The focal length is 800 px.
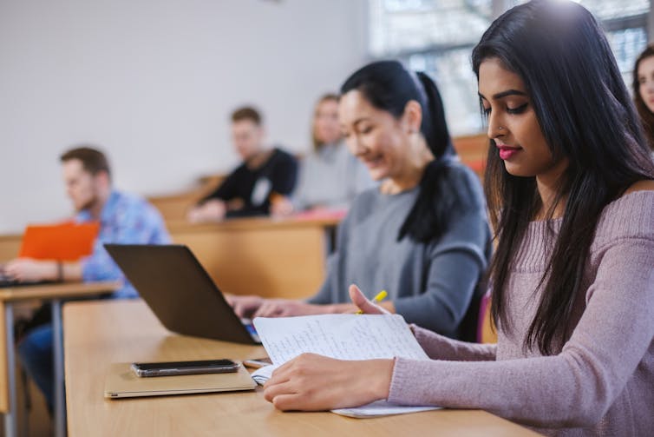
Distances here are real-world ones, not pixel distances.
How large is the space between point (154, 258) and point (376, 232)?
57cm

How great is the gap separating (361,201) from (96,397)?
1045mm

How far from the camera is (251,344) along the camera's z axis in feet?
4.43

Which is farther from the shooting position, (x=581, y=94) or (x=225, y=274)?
(x=225, y=274)

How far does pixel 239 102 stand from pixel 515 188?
16.2ft

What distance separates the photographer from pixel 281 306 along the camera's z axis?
1498mm

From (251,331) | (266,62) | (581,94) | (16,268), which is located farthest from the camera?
(266,62)

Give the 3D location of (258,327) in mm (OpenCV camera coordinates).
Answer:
(-87, 139, 1009)

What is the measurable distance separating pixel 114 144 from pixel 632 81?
402cm

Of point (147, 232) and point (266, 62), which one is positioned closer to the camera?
point (147, 232)

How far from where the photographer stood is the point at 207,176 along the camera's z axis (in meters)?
5.81

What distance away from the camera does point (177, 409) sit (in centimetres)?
90

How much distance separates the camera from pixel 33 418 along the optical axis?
11.1 feet

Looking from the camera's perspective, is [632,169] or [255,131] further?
[255,131]

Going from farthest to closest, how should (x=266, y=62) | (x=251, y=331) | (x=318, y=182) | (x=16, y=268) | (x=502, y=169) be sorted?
(x=266, y=62) → (x=318, y=182) → (x=16, y=268) → (x=251, y=331) → (x=502, y=169)

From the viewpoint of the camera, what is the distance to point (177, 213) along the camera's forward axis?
5.57m

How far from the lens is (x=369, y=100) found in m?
1.77

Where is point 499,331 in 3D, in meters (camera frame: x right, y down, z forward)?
(0.24, 0.16, 1.11)

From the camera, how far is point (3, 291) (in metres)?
2.60

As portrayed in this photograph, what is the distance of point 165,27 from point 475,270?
14.7 feet

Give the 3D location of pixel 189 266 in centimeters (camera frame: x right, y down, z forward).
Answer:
(-23, 8, 132)

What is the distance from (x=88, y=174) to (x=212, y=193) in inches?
56.6

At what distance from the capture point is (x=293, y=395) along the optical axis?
0.85 m
